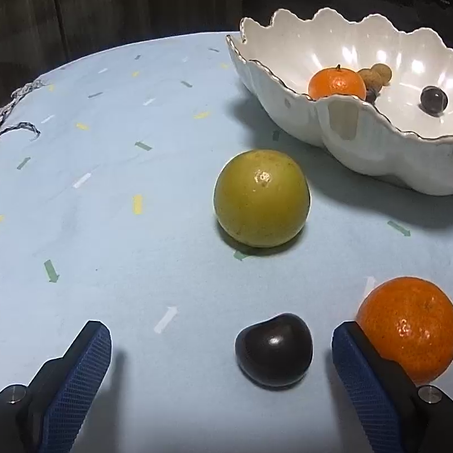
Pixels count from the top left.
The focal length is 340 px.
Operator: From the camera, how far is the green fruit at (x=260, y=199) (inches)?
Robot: ~6.0in
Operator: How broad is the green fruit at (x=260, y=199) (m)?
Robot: ~0.046m
